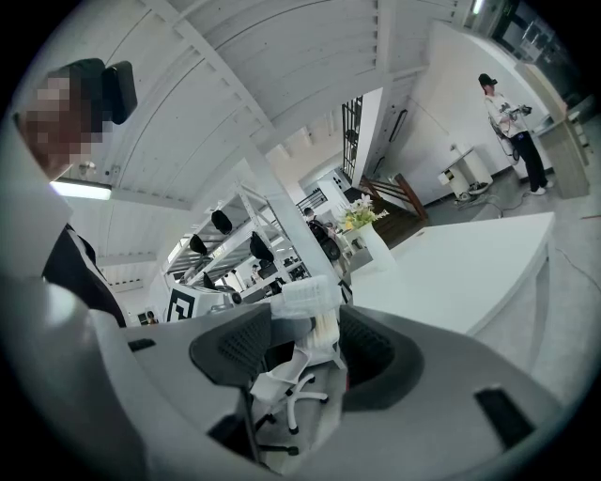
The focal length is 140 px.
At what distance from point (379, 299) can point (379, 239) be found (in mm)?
305

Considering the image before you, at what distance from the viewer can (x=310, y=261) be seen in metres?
1.474

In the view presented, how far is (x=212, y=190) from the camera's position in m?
1.981

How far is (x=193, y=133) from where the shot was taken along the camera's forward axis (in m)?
1.208

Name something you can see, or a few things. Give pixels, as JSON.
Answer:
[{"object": "clear lid", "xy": [303, 299]}]

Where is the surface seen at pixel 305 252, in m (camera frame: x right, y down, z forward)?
(-0.002, 0.144, 1.490)

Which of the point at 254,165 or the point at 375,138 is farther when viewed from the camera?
the point at 375,138

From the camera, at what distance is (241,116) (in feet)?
4.540

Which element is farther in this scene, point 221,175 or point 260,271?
point 260,271

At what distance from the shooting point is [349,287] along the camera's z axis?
1.393 m

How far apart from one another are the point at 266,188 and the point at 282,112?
1.204 meters

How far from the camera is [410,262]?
508 mm

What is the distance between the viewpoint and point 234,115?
130.6cm

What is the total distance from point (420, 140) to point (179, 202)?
17.952 ft

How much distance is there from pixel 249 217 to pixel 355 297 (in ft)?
5.593

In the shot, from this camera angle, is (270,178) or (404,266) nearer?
(404,266)

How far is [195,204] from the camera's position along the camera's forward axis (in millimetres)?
2041

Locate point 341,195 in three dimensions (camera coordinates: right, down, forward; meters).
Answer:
(0.868, -1.048, 3.339)
